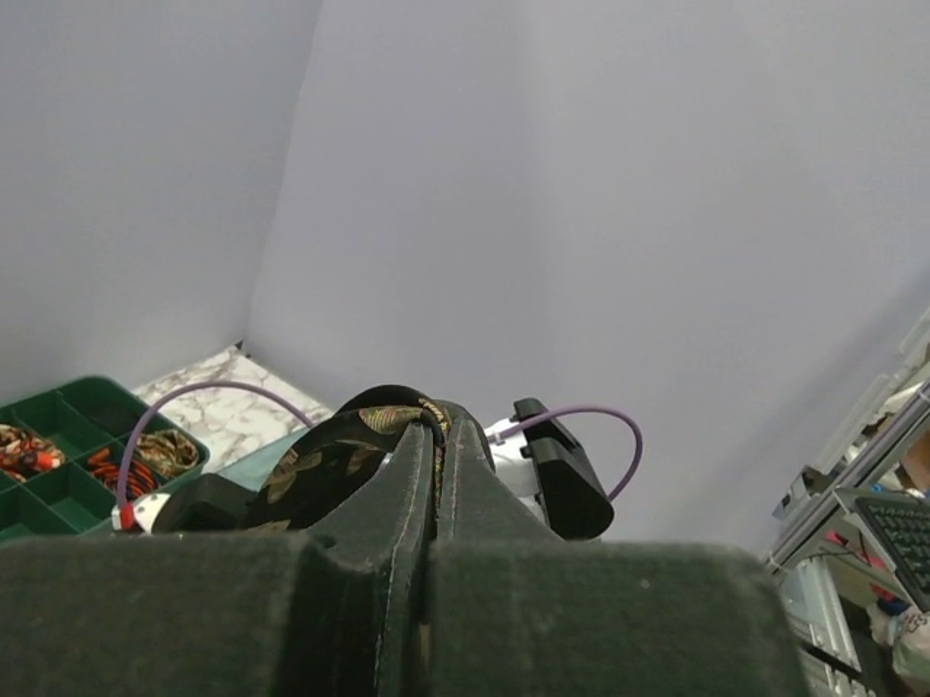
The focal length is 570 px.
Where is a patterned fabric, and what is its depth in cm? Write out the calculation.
Position in the image: (26, 456)
Edge pixels: (16, 478), (35, 436)
Size in the image = sqrt((35 - 16)^2 + (478 - 436)^2) = 46 px
True size ≈ 5.3 cm
Depth = focal length * true size / size in the image = 570 * 5.3 / 46 = 65.7 cm
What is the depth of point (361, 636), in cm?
5.4
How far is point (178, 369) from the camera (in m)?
1.031
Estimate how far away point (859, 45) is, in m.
0.710
